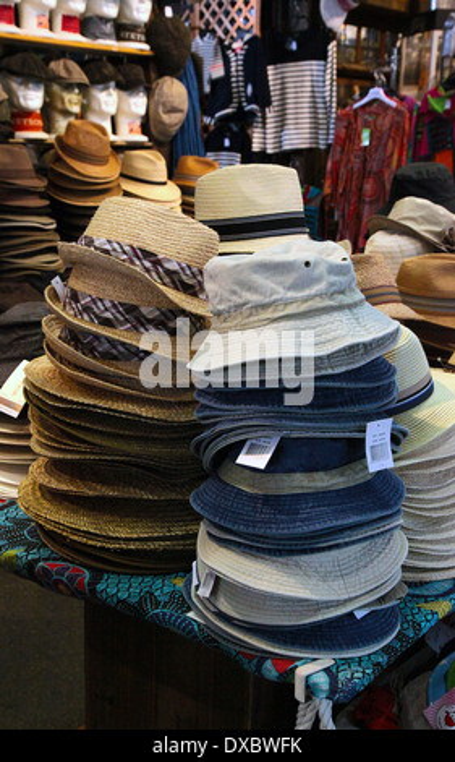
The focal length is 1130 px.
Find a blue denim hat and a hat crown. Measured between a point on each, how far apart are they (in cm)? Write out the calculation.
Blue denim hat: pixel (305, 637), depth ≈ 156.3 cm
Hat crown: pixel (279, 276), depth ≈ 152.7 cm
Difference in the image plane ≈ 49.7 cm
Depth difference = 156.3 - 152.7 = 3.6 cm
Straight-line distance = sqrt(difference in the image plane^2 + depth difference^2) = sqrt(49.7^2 + 3.6^2) = 49.8 cm
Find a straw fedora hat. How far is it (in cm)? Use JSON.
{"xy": [156, 250], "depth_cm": 170.9}
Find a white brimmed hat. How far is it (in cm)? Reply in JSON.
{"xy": [290, 310], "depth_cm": 153.1}
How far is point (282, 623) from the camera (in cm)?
153.9
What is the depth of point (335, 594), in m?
1.53
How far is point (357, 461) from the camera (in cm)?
159.8
